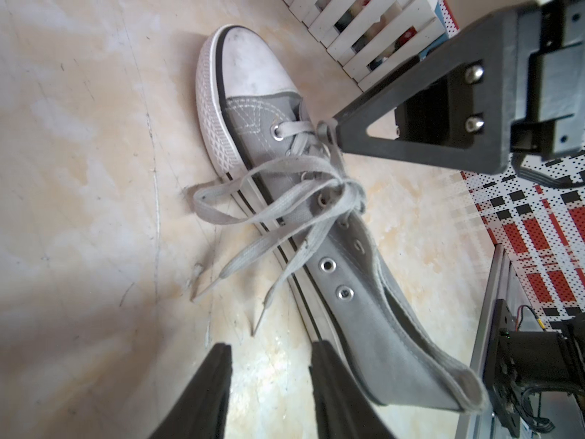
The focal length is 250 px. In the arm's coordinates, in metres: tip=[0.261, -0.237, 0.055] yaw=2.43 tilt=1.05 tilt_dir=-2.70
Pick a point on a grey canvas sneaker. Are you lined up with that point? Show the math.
Grey canvas sneaker: pixel (281, 172)
Going straight down, the gripper lands at: (219, 352)
Offset right in the image: about 0.010 m
Offset up in the image: about 0.085 m
Image right, in the arm's axes = (cos(yaw), sin(yaw)) = (cos(2.43), sin(2.43)) = (-0.757, 0.653)
Image up, in the arm's axes = (-sin(yaw), cos(yaw)) = (-0.653, -0.757)
Move = offset right * image right + offset up * image up = 0.010 * (-0.757, 0.653) + 0.085 * (-0.653, -0.757) = (-0.063, -0.058) m
Goal = tip + move = (0.261, -0.237) + (-0.063, -0.058) = (0.198, -0.295) m
Distance to move = sqrt((-0.063)^2 + (-0.058)^2) = 0.086 m
Lined up (within 0.02 m)? 0.086 >= 0.02, so no
